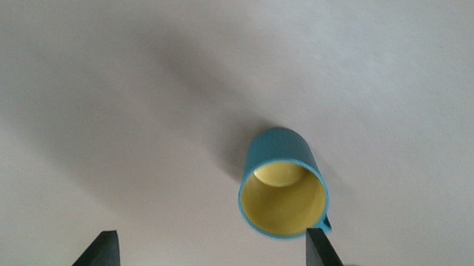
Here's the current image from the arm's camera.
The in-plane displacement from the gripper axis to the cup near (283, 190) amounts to 7 centimeters right and 5 centimeters down.
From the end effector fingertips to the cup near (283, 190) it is 21 centimeters.
